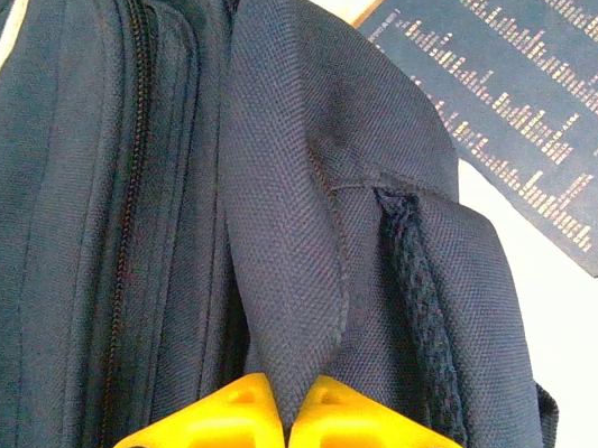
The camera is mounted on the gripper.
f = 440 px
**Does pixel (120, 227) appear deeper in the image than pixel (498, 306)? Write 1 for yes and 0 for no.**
1

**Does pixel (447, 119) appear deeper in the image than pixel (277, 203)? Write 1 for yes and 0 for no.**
1

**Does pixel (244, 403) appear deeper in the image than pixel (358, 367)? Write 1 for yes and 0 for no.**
0

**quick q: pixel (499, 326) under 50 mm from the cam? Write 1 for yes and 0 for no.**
0

